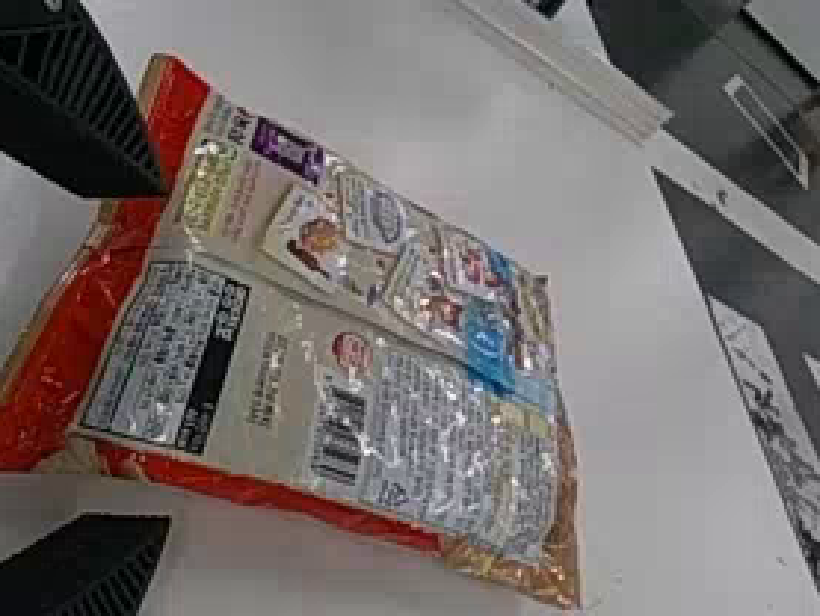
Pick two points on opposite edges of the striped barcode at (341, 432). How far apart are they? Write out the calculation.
Actual size ≈ 3.0 cm
Edges: (333, 482), (348, 391)
Apparent size = √((348 - 333)² + (482 - 391)²) = 92 px
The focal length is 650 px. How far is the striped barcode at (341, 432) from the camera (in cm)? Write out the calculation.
Depth = focal length · actual size / apparent size = 650 · 3.0 / 92 = 21.2 cm
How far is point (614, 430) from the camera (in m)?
0.37
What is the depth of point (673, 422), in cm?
41.6
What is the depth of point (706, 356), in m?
0.50
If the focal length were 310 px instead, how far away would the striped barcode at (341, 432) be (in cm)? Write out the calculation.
Depth = focal length · actual size / apparent size = 310 · 3.0 / 92 = 10.1 cm
